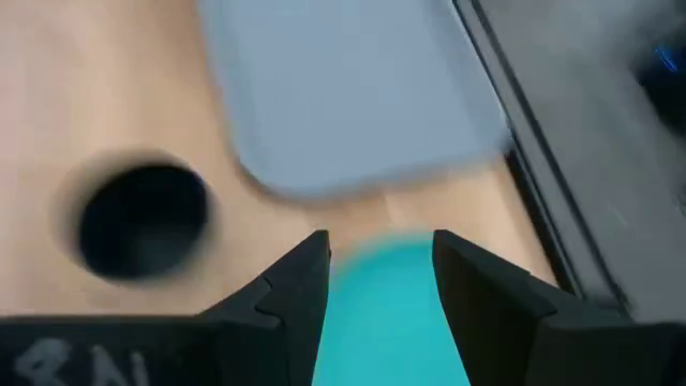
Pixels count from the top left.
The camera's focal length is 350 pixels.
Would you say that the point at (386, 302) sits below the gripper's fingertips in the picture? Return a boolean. true
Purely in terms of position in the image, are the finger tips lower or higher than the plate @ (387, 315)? higher
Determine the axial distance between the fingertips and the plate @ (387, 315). 18.1 centimeters
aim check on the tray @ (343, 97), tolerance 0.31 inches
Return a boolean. false
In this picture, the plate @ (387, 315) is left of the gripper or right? right
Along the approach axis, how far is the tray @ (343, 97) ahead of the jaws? 33.5 centimeters
